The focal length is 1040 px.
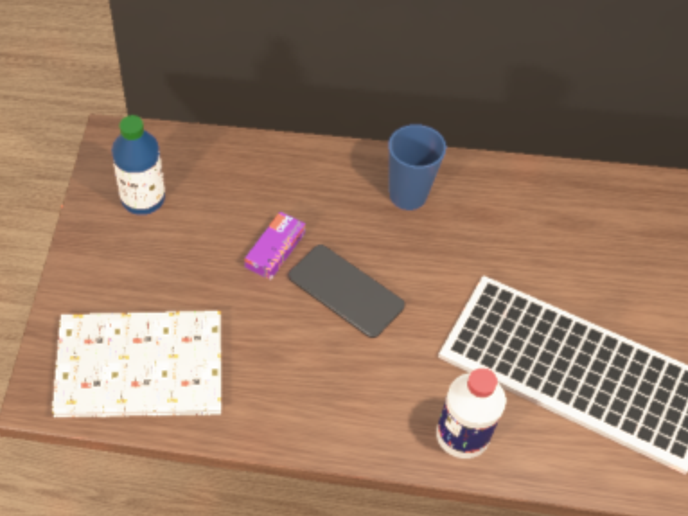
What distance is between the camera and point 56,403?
121.7 centimetres

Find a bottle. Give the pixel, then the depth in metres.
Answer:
(137, 168), 1.317 metres

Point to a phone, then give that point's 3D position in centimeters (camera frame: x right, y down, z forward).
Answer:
[347,290], at (0.4, 4.1, 134.0)

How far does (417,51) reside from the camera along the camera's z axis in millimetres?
1620

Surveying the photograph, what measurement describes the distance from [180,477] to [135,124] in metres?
0.892

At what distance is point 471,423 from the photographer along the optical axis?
1.155 meters

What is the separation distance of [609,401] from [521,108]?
59.2 centimetres

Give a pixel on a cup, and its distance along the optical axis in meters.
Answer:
[414,151], 1.411 meters

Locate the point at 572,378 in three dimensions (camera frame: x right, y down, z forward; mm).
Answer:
(266, 143, 1279)

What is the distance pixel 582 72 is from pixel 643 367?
0.526 metres

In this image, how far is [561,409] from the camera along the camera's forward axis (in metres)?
1.259

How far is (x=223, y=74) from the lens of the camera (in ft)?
5.546

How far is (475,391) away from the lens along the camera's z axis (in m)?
1.130

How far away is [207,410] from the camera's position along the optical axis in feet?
4.043

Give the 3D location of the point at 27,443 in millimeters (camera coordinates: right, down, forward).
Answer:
(-618, 364, 1978)

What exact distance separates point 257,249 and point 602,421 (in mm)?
463

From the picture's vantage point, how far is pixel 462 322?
4.320 ft
